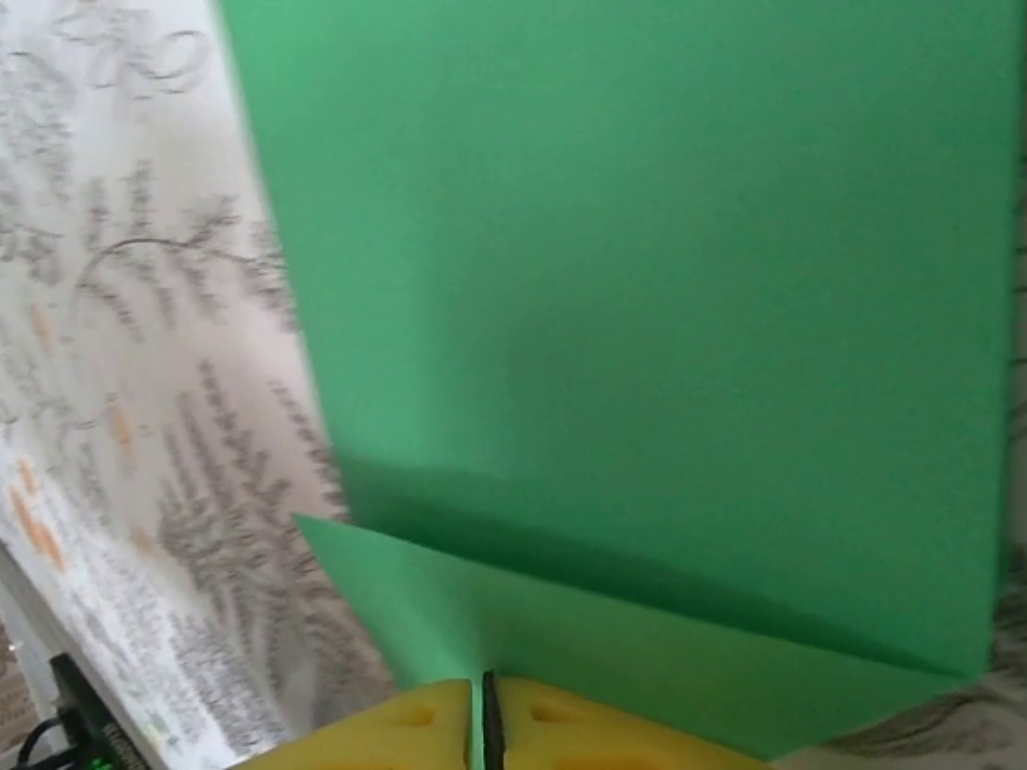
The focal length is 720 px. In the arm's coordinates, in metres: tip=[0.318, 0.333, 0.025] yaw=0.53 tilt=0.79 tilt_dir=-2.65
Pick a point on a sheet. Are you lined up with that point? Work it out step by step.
Sheet: pixel (652, 274)
Where the gripper would land if lowered vertically: (517, 682)
Error right in the picture ≈ 0.012 m
Error up in the picture ≈ 0.057 m
Picture right, in the arm's axes = (cos(yaw), sin(yaw)) = (cos(0.53), sin(0.53)) = (0.863, 0.506)
Picture up, in the arm's axes = (-sin(yaw), cos(yaw)) = (-0.506, 0.863)
Move = error right × picture right + error up × picture up = 0.012 × (0.863, 0.506) + 0.057 × (-0.506, 0.863) = (-0.018, 0.055) m
Goal = tip + move = (0.318, 0.333) + (-0.018, 0.055) = (0.300, 0.388) m
Length of the move = √((-0.018)² + 0.055²) = 0.058 m
Lined up (within 0.02 m)? 0.058 ≥ 0.02, so no
